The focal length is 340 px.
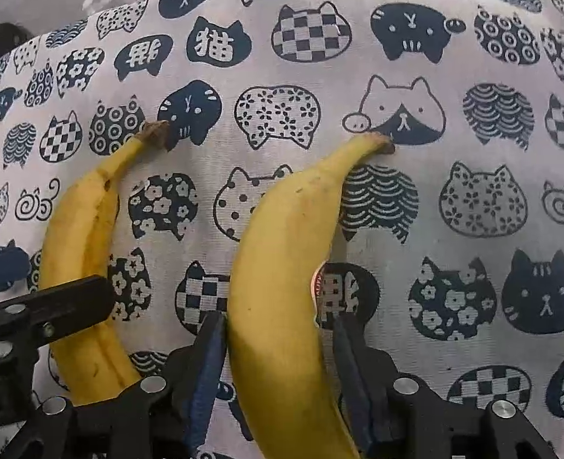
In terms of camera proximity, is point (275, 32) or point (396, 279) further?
point (275, 32)

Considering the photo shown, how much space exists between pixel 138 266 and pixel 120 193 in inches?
1.55

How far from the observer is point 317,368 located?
0.344ft

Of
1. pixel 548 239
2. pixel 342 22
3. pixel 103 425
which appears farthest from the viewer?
pixel 342 22

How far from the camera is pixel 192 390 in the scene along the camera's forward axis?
0.075 m

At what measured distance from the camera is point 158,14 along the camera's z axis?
16.9 centimetres

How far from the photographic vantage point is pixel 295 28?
0.149 metres

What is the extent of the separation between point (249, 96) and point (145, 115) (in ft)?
0.193

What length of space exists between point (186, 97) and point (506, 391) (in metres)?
0.205

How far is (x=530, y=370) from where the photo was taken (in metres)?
0.105

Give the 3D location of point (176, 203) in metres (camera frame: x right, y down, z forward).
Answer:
(-0.050, -0.012, 0.155)

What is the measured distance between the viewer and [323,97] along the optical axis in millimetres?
153

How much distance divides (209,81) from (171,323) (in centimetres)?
12.0

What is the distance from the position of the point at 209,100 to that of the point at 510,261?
15.9 cm

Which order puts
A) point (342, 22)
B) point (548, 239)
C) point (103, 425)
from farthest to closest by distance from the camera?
point (342, 22)
point (548, 239)
point (103, 425)

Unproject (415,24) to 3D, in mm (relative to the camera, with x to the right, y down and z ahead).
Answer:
(66, -101, 135)

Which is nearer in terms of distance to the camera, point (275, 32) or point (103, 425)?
point (103, 425)

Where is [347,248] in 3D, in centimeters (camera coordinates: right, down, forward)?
(2.7, 0.8, 13.8)

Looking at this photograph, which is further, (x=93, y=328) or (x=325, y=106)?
(x=325, y=106)

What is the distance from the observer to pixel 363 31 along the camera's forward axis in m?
0.141

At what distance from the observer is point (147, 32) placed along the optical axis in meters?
0.170

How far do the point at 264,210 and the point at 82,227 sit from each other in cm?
8.6

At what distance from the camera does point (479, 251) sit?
0.125 metres
